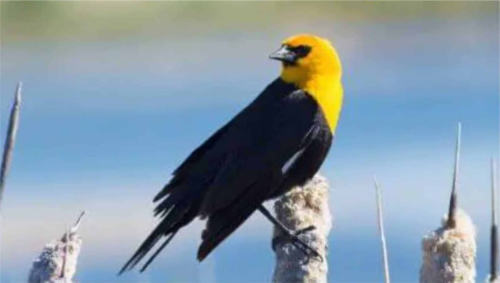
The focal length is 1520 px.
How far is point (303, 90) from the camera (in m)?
1.130
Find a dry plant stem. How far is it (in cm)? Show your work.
Location: (454, 183)
Edge pixels: (450, 227), (459, 122)
Size in pixels = sqrt((459 - 450)**2 + (227 - 122)**2) = 105 px
Actual size ~ 6.9 cm
Depth = focal length * actual size / size in pixels = 1520 * 6.9 / 105 = 99.9 cm
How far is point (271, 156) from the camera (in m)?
1.091
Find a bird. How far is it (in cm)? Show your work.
Location: (255, 151)
Edge pixels: (121, 273), (339, 59)
Size in pixels = sqrt((339 - 121)**2 + (273 - 59)**2) = 305 px
Actual size ~ 21.9 cm
Depth = focal length * actual size / size in pixels = 1520 * 21.9 / 305 = 109.1 cm
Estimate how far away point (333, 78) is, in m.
1.125
